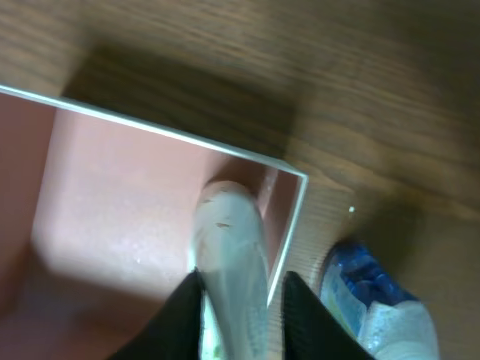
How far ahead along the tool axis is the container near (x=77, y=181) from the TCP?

0.170 metres

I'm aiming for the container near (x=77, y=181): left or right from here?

left

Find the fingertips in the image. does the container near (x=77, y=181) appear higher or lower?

higher

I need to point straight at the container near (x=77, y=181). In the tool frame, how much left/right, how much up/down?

left by 0.138 metres, down by 0.042 metres

